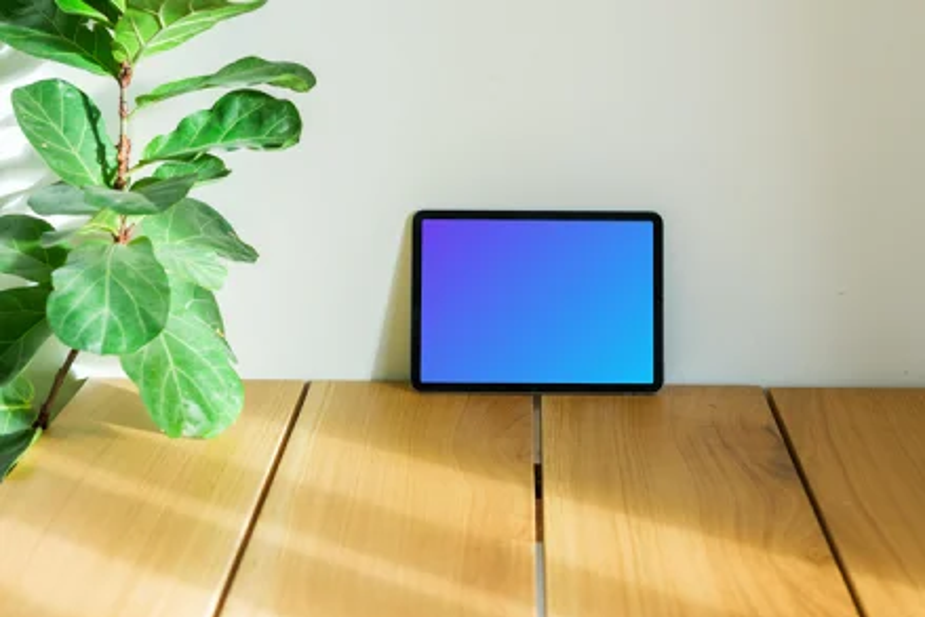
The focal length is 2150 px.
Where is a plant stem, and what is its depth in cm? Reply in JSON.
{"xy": [123, 228], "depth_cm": 202.6}
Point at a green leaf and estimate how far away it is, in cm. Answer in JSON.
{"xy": [237, 78], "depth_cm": 194.7}
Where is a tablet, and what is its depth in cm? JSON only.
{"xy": [536, 302], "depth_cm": 217.0}
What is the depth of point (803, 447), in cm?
208.3
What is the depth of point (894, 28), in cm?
211.0
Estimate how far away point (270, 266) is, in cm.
218.6
